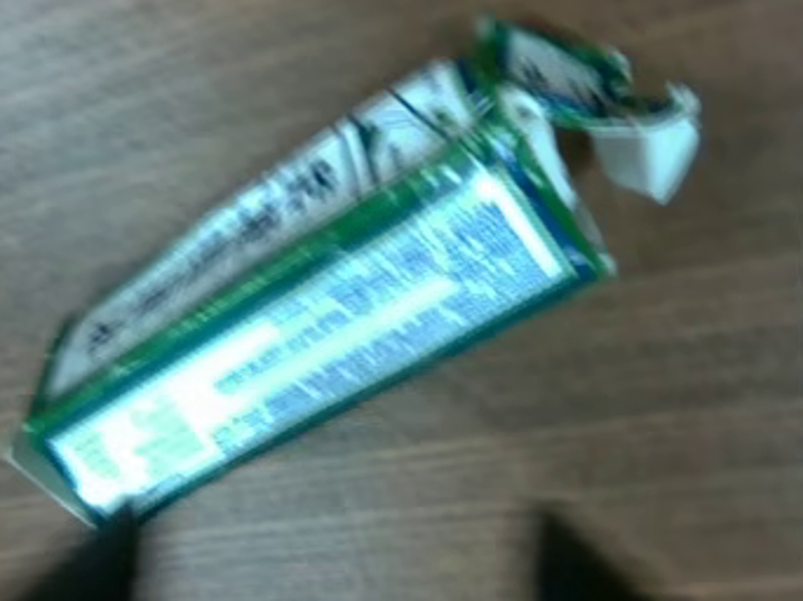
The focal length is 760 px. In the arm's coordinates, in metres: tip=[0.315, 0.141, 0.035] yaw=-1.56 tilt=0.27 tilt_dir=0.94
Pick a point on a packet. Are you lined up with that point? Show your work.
Packet: at (409, 233)
Where the gripper would land: (395, 373)
Gap right in the image ≈ 0.005 m
Gap up in the image ≈ 0.035 m
Image right, in the arm's axes = (cos(yaw), sin(yaw)) = (cos(-1.56), sin(-1.56)) = (0.011, -1.000)
Image up, in the arm's axes = (-sin(yaw), cos(yaw)) = (1.000, 0.011)
Move = gap right × image right + gap up × image up = 0.005 × (0.011, -1.000) + 0.035 × (1.000, 0.011) = (0.035, -0.005) m
New position = tip + move = (0.315, 0.141) + (0.035, -0.005) = (0.350, 0.136) m
Distance to move = √(0.035² + (-0.005)²) = 0.035 m
Lined up (within 0.02 m)? 0.035 ≥ 0.02, so no
